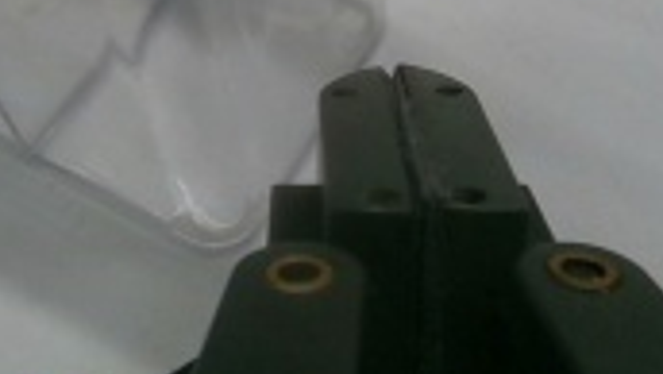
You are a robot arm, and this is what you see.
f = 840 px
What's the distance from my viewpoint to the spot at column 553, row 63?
157 mm
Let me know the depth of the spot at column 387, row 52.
159 mm
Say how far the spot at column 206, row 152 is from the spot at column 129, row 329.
43 mm
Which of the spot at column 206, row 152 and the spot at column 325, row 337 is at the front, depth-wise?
The spot at column 325, row 337
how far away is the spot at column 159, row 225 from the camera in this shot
143 mm
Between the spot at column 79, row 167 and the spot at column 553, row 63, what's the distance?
89 mm
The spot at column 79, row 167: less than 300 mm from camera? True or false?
True
